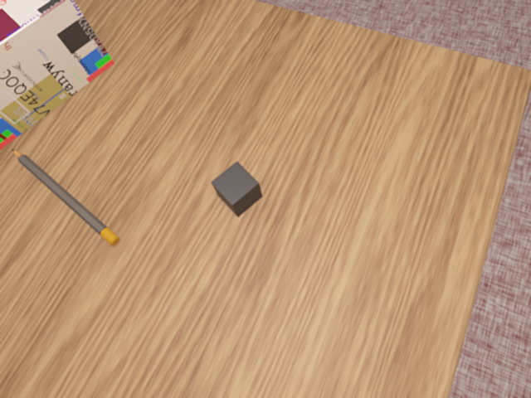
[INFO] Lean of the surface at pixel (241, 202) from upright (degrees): 1
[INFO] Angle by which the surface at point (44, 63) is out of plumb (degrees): 0
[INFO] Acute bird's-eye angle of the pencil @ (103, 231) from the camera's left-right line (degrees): 39
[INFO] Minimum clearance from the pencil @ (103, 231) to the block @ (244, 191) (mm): 87
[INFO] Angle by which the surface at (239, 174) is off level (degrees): 0
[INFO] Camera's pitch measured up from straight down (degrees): 24
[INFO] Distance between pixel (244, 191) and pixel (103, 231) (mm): 122
